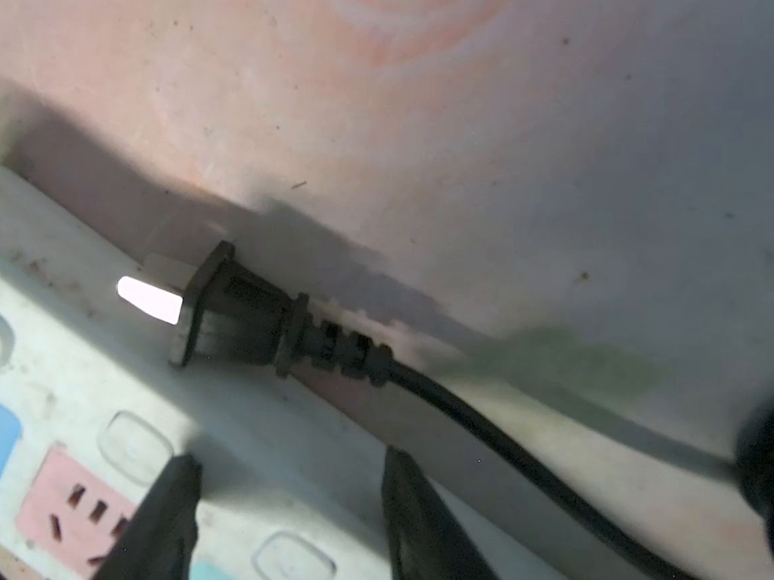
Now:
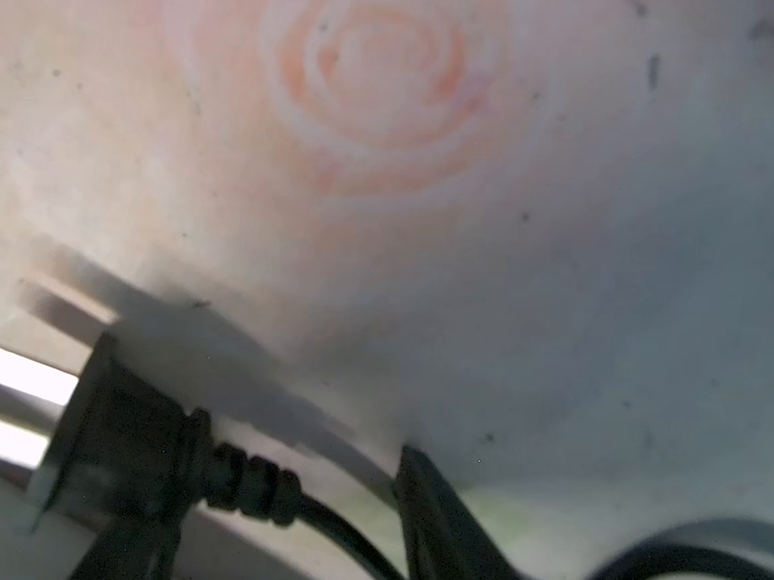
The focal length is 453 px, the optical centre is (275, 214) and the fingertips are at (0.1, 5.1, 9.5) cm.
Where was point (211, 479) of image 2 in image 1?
[309, 342]
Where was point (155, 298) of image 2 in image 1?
[262, 187]
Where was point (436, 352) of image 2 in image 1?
[510, 194]
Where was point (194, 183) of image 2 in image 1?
[279, 82]
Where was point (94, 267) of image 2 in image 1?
[216, 170]
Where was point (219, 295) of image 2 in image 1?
[311, 174]
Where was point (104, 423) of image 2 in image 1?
[225, 292]
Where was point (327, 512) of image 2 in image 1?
[419, 377]
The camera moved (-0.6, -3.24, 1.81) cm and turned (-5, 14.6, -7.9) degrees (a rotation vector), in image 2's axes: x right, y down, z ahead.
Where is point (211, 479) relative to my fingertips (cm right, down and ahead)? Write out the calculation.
In image 1: (309, 342)
Lens distortion: small
Without the rotation = (309, 342) rotated by (5, -14.6, 7.9) degrees = (178, 298)
Parallax in y = 298 − 479 = -181 px
Pixels from centre = 298 − 214 = 84 px
Depth = (focal length × move down − pixels from centre × move ahead) / parallax = (453 × (-3.24) − 84 × 1.81) / (-181) = (-1467.72 − 152.04) / (-181) = -1619.76 / (-181) = 8.9 cm
Right of the camera ≈ -1.3 cm
Down from the camera ≈ 4.9 cm
From the fingertips = (right, down, depth) − fingertips = (-1.3, 4.9, 8.9) − (0.1, 5.1, 9.5) = (-1.4, -0.2, -0.6) cm
Between the fingers? yes
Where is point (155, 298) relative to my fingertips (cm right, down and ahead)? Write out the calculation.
In image 1: (262, 187)
Lens distortion: small
Without the rotation = (262, 187) rotated by (5, -14.6, 7.9) degrees = (150, 135)
Parallax in y = 135 − 298 = -163 px
Pixels from centre = 135 − 214 = -79 px
Depth = (focal length × move down − pixels from centre × move ahead) / parallax = (453 × (-3.24) − (-79) × 1.81) / (-163) = (-1467.72 − (-142.99)) / (-163) = -1324.73 / (-163) = 8.1 cm
Right of the camera = (x − centre x) × depth / focal length = (155 − 275) × 8.1 / 453 = -2.1 cm
Down from the camera = (y − centre y) × depth / focal length = (298 − 214) × 8.1 / 453 = 1.5 cm
From the fingertips = (right, down, depth) − fingertips = (-2.1, 1.5, 8.1) − (0.1, 5.1, 9.5) = (-2.2, -3.6, -1.4) cm
Between the fingers? no
